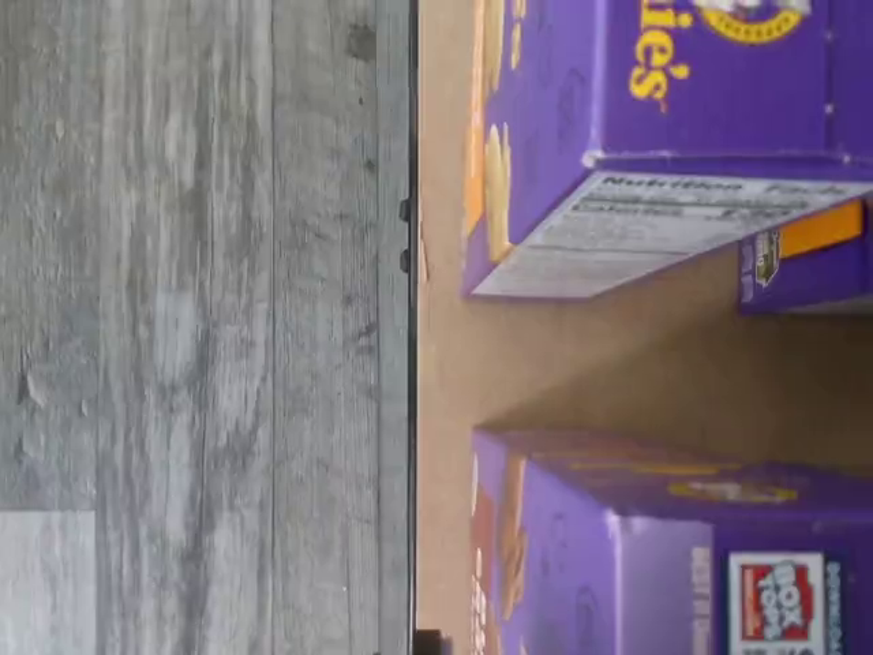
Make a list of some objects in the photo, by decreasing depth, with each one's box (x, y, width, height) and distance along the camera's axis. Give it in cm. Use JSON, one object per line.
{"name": "purple cracker box", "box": [738, 202, 135, 113], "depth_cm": 25.2}
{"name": "purple cracker box", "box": [471, 431, 402, 224], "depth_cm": 13.2}
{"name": "purple cracker box", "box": [464, 0, 409, 299], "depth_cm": 11.0}

